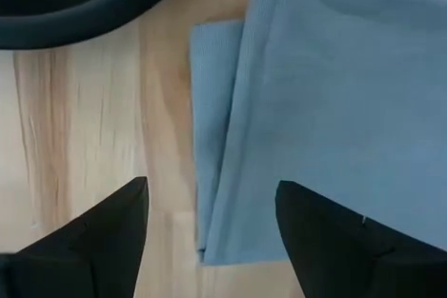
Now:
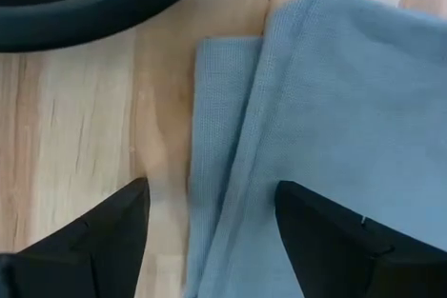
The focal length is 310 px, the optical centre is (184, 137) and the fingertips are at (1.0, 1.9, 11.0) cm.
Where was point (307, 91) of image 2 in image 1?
[287, 67]
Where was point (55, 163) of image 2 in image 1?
[83, 136]
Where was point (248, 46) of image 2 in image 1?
[234, 28]
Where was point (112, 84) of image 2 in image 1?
[124, 67]
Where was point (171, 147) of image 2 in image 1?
[176, 118]
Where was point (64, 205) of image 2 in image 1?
[93, 170]
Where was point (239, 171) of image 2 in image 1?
[234, 137]
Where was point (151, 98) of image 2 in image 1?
[156, 78]
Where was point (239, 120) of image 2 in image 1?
[230, 94]
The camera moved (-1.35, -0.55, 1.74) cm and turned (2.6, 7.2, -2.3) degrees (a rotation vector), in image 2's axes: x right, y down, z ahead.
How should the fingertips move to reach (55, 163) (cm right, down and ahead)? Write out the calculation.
In image 1: (83, 136)
Lens distortion: small
Without the rotation = (83, 136) rotated by (-2.6, -7.2, 2.3) degrees = (38, 145)
Disparity in y = 145 - 163 = -18 px
Pixels from centre = 145 - 137 = 8 px
Depth = (focal length · move down - pixels from centre · move ahead) / disparity = (310 · (-0.55) - 8 · 1.74) / (-18) = (-170.5 - 13.92) / (-18) = -184.42 / (-18) = 10.2 cm
Right of the camera = (x - centre x) · depth / focal length = (55 - 184) · 10.2 / 310 = -4.2 cm
Down from the camera = (y - centre y) · depth / focal length = (163 - 137) · 10.2 / 310 = 0.9 cm
Offset = (right, down, depth) - fingertips = (-4.2, 0.9, 10.2) - (1.0, 1.9, 11.0) = (-5.2, -1.0, -0.8) cm
Would closing now pinch that exact spot? no
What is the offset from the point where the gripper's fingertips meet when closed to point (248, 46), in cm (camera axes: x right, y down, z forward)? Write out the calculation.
In image 1: (234, 28)
Lens distortion: small
Without the rotation = (234, 28) rotated by (-2.6, -7.2, 2.3) degrees = (198, 46)
Disparity in x = 198 - 248 = -50 px
Pixels from centre = 198 - 184 = 14 px
Depth = (focal length · move right - pixels from centre · move ahead) / disparity = (310 · (-1.35) - 14 · 1.74) / (-50) = (-418.5 - 24.36) / (-50) = -442.86 / (-50) = 8.9 cm
Right of the camera = (x - centre x) · depth / focal length = (248 - 184) · 8.9 / 310 = 1.8 cm
Down from the camera = (y - centre y) · depth / focal length = (46 - 137) · 8.9 / 310 = -2.6 cm
Offset = (right, down, depth) - fingertips = (1.8, -2.6, 8.9) - (1.0, 1.9, 11.0) = (0.8, -4.5, -2.1) cm
Would closing now pinch that exact spot? no
